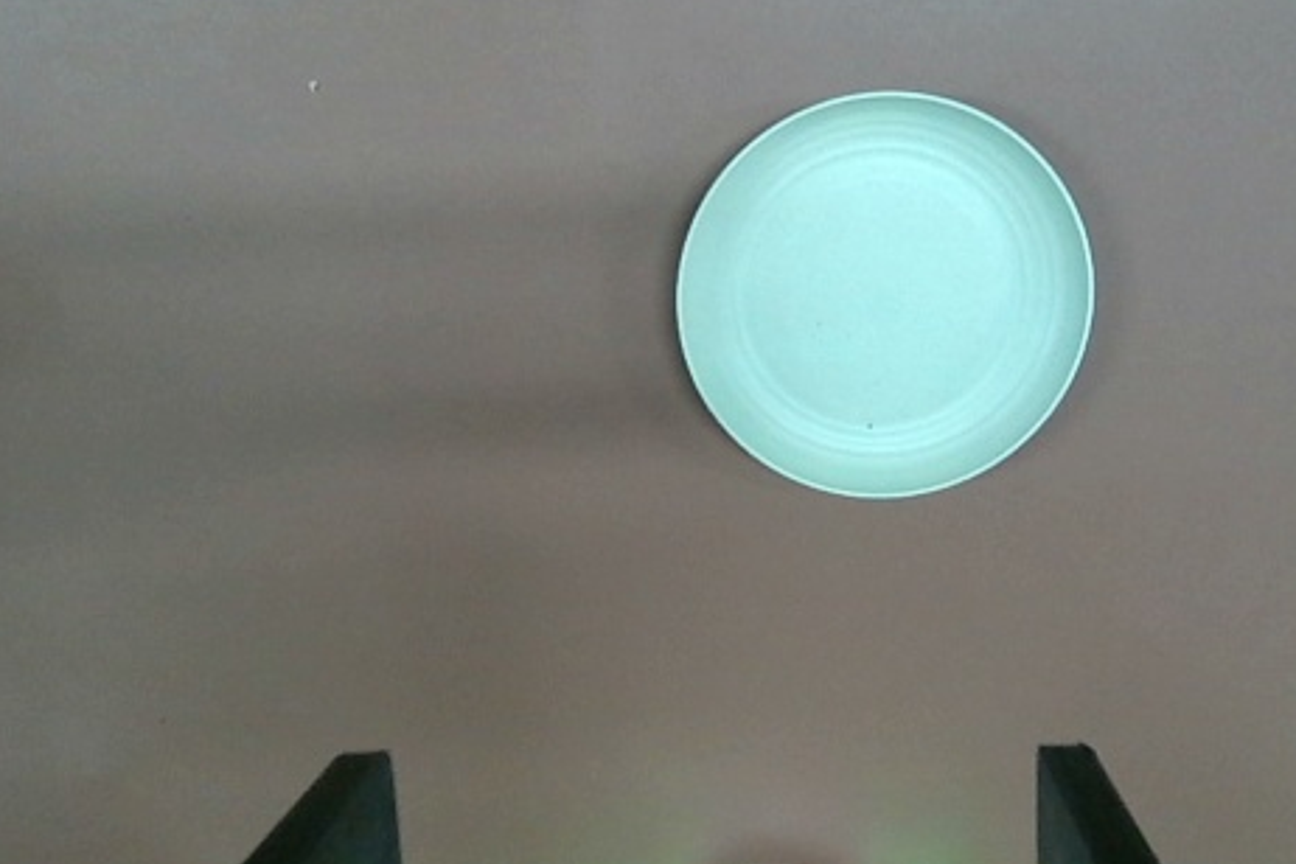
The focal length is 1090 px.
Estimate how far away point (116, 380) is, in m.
0.630
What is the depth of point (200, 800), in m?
0.717
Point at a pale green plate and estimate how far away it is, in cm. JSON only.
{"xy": [885, 281], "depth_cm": 60.3}
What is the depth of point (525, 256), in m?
0.605
